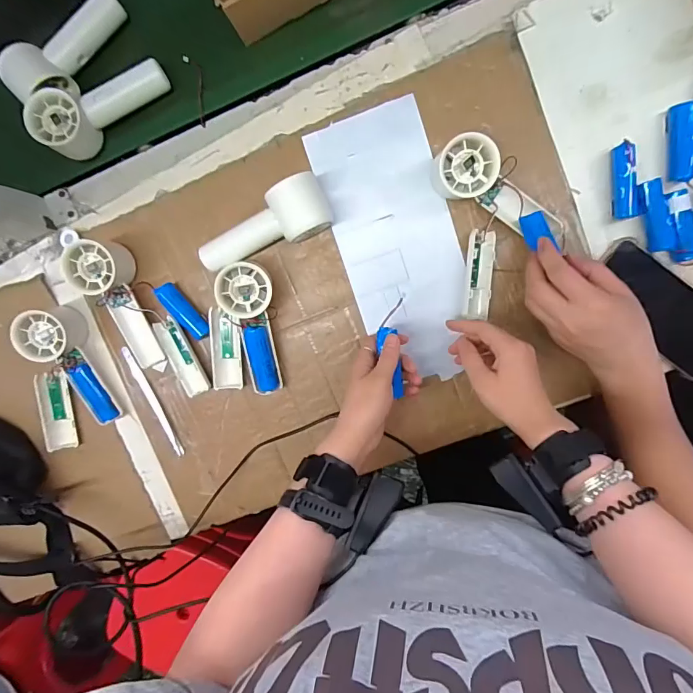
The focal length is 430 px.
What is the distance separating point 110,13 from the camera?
1.494 ft

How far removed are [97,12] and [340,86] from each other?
264 millimetres

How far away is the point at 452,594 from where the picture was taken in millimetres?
235

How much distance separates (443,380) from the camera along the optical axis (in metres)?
0.492

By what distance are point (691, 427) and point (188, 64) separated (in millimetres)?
846

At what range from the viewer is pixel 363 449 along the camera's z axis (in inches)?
15.68

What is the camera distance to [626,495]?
0.320 m

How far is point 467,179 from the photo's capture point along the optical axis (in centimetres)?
42.1

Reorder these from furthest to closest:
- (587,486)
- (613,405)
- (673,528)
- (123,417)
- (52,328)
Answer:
(123,417) → (52,328) → (613,405) → (587,486) → (673,528)

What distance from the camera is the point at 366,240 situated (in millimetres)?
480

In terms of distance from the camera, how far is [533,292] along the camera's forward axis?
0.412 metres

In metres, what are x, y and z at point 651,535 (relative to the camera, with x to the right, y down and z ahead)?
(0.213, 0.132, 0.299)

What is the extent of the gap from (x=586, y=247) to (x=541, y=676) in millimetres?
416

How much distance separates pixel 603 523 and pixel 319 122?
1.517ft

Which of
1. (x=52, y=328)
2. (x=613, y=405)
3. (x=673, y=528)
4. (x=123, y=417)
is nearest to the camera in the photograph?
(x=673, y=528)

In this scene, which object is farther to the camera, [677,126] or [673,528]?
[677,126]

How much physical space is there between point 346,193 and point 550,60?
24.7cm

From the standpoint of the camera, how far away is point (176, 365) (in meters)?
0.507

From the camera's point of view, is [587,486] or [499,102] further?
[499,102]

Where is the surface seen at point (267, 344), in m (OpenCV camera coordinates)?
(-0.089, -0.002, 0.483)

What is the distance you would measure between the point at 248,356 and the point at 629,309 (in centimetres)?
38.3

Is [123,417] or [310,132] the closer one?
[310,132]

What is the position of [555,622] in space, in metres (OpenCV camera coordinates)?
(0.101, 0.134, 0.208)
